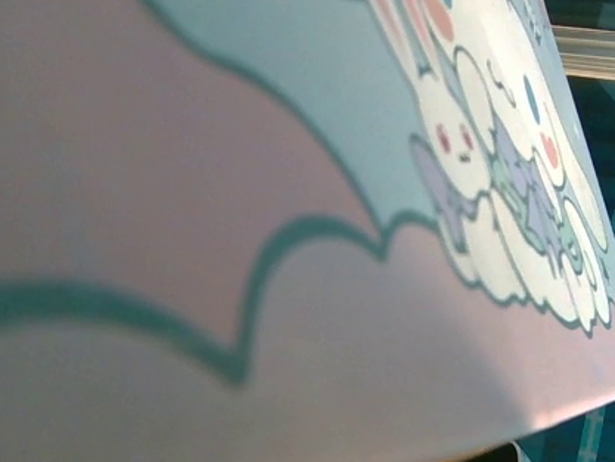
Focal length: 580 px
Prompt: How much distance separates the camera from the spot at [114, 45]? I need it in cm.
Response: It's about 5.9 cm away.

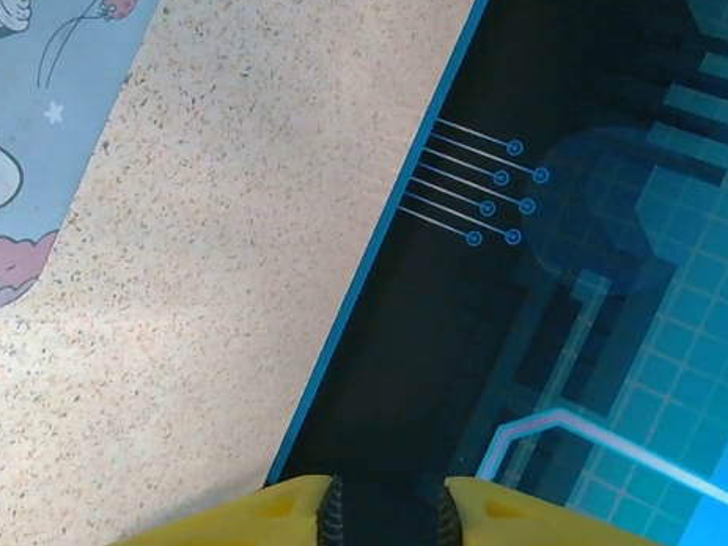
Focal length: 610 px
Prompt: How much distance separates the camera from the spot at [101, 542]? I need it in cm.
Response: It's about 42.1 cm away.

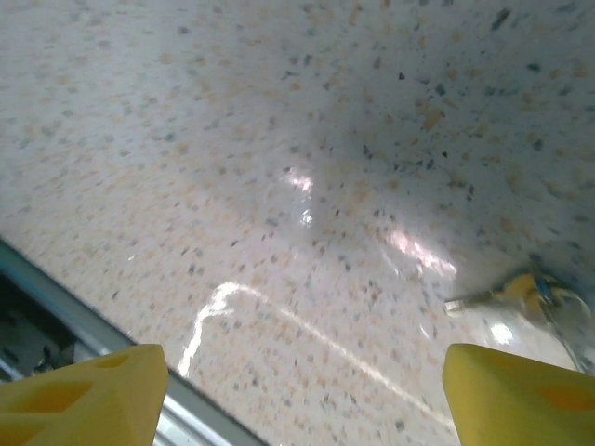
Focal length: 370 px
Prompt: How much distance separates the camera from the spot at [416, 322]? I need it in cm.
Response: It's about 11.5 cm away.

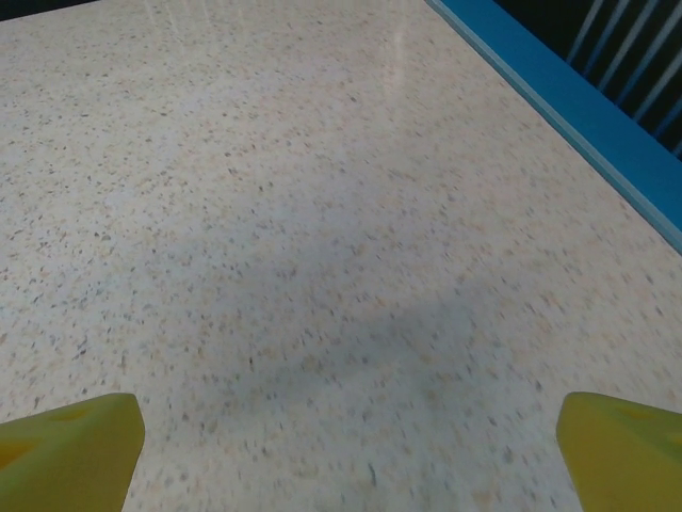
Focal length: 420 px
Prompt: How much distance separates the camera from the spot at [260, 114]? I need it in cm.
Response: It's about 29.6 cm away.

